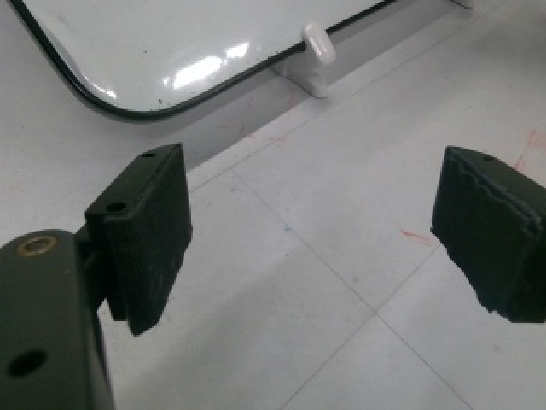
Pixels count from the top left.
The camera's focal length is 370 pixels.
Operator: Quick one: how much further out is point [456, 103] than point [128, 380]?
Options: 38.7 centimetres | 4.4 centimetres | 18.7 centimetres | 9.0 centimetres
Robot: 9.0 centimetres
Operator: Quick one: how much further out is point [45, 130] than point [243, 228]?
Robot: 2.7 centimetres
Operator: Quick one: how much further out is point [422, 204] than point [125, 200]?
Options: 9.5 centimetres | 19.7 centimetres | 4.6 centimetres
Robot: 9.5 centimetres
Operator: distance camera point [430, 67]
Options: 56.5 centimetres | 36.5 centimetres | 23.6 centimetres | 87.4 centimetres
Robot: 23.6 centimetres
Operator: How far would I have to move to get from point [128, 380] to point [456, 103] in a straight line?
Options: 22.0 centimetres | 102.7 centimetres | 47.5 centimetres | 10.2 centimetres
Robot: 22.0 centimetres
